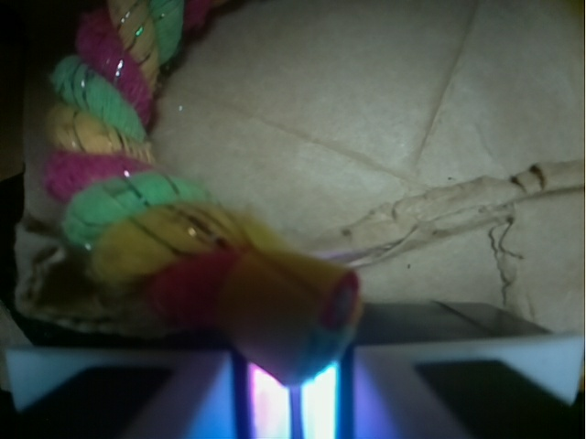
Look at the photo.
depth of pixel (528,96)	61mm
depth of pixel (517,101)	61mm
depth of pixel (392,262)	63mm
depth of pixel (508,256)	60mm
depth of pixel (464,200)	61mm
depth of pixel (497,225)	61mm
